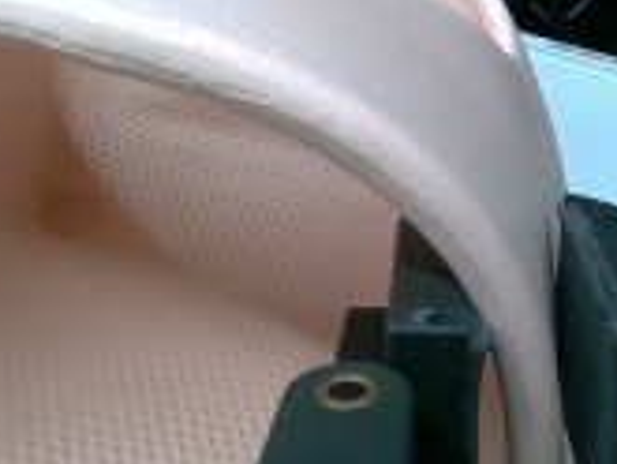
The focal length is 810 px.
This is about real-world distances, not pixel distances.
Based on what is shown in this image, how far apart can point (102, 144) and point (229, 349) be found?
0.178 feet

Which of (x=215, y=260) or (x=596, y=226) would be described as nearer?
(x=596, y=226)

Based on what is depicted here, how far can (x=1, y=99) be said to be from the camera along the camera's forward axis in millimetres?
172

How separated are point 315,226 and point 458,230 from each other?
103 millimetres

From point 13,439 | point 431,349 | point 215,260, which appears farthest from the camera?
point 215,260

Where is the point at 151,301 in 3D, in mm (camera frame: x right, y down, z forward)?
(-33, 15, 184)

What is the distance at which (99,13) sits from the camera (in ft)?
0.260

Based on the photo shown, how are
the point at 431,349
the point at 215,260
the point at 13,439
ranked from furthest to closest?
the point at 215,260 > the point at 13,439 > the point at 431,349

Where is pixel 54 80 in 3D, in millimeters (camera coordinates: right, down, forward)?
(-53, -32, 181)

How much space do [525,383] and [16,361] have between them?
122 mm

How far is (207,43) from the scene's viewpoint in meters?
0.078

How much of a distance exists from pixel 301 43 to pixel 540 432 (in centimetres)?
4.7

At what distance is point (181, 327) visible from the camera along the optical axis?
0.180 meters

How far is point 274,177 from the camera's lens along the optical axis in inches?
7.24

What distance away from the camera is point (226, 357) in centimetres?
17.5

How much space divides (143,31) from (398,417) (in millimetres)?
42

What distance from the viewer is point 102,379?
0.171 m

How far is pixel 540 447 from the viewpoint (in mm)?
82

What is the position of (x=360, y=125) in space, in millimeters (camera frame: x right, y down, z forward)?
(5, -10, 78)

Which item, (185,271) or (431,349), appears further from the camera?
(185,271)

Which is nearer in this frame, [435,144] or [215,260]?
[435,144]

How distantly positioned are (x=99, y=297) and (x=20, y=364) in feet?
0.068

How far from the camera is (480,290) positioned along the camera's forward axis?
0.264ft
